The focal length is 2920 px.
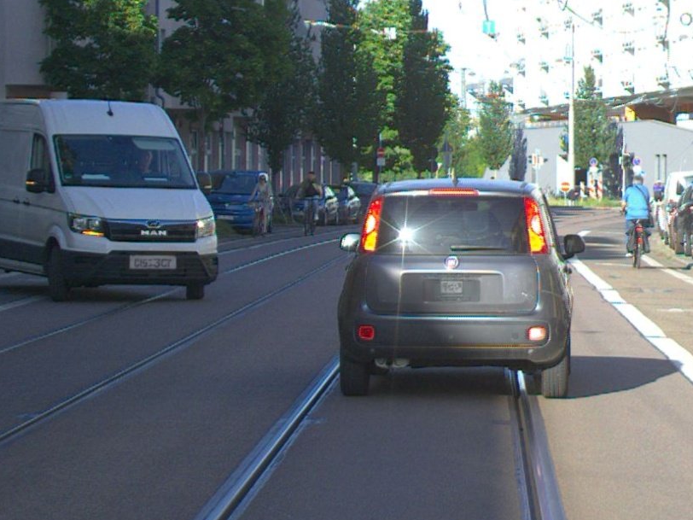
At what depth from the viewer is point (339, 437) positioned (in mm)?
17189

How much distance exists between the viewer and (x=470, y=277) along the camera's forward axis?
64.0 ft

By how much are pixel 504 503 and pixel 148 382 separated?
822 centimetres

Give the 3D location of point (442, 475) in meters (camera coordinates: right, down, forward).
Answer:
(0.49, 1.10, 15.09)

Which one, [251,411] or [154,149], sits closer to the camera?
[251,411]

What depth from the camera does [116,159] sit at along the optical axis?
3836 centimetres

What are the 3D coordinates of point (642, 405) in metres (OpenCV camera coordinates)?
(2.01, 0.98, 19.86)

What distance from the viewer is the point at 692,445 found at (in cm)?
1699

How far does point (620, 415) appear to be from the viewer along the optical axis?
19138 millimetres

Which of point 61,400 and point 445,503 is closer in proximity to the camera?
point 445,503

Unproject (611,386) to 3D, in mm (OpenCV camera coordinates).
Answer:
(1963, 933, 21638)

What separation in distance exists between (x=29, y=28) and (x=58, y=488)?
5756 cm

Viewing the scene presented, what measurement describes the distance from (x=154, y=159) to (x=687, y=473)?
23309 millimetres

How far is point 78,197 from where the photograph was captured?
37.1 meters

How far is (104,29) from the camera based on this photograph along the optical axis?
71.3 meters

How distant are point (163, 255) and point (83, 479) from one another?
21329 millimetres

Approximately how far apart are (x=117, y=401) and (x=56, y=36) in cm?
5248

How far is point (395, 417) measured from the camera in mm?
18533

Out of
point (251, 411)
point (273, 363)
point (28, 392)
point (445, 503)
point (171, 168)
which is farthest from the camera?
point (171, 168)

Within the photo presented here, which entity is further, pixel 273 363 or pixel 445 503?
pixel 273 363

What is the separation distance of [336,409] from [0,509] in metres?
6.37

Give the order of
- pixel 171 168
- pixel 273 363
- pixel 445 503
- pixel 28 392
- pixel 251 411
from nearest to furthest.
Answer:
pixel 445 503
pixel 251 411
pixel 28 392
pixel 273 363
pixel 171 168

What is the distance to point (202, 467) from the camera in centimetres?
1537
